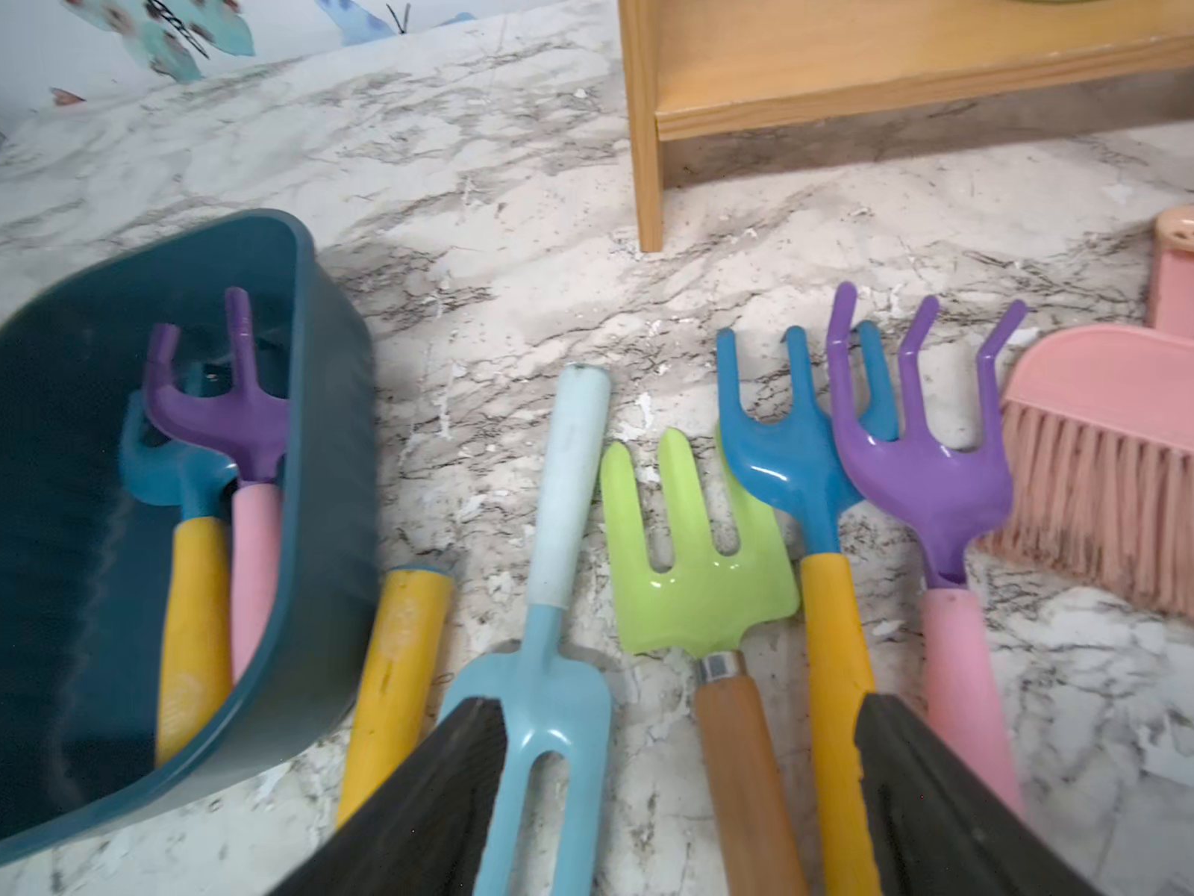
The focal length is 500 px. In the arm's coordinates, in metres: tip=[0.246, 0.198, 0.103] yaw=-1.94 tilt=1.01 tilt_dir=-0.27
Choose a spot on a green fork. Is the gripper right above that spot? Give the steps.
Green fork: pixel (692, 608)
Going straight down, the gripper lands at: (704, 745)
Gap right in the picture ≈ -0.004 m
Gap up in the picture ≈ 0.044 m
Picture right, in the arm's axes = (cos(yaw), sin(yaw)) = (cos(-1.94), sin(-1.94)) = (-0.361, -0.933)
Picture up, in the arm's axes = (-sin(yaw), cos(yaw)) = (0.933, -0.361)
Move = gap right · picture right + gap up · picture up = -0.004 · (-0.361, -0.933) + 0.044 · (0.933, -0.361) = (0.042, -0.012) m
New position = tip + move = (0.246, 0.198) + (0.042, -0.012) = (0.288, 0.186) m
Distance to move = √(0.042² + (-0.012)²) = 0.044 m
Lined up (within 0.02 m)? 0.044 ≥ 0.02, so no
